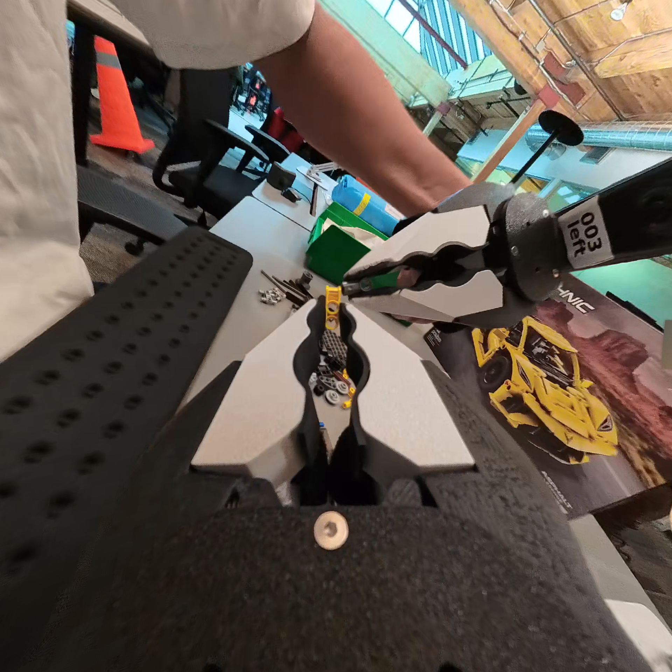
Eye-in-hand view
What depth does the camera see the surface at column 609, row 18 at?
A: 80.6 centimeters
B: 127.8 centimeters
C: 321.3 centimeters
D: 202.6 centimeters
C
Verify: the surface at column 362, row 662 has smaller depth from the camera than the surface at column 37, row 594.
A: No
B: Yes
B
From this vantage point, how far off is the surface at column 127, row 33?
A: 24.4 centimeters
B: 49.3 centimeters
B
The surface at column 649, row 154 to the surface at column 362, row 662, how far?
A: 597.9 centimeters
B: 1040.8 centimeters
A
At what distance from the camera does the surface at column 320, row 399 appear?
A: 220.2 centimeters
B: 115.9 centimeters
C: 61.0 centimeters
D: 32.1 centimeters
D
What depth would a depth sensor at the camera report for the surface at column 649, row 154?
A: 745.3 centimeters
B: 367.9 centimeters
C: 1060.7 centimeters
D: 523.6 centimeters
B
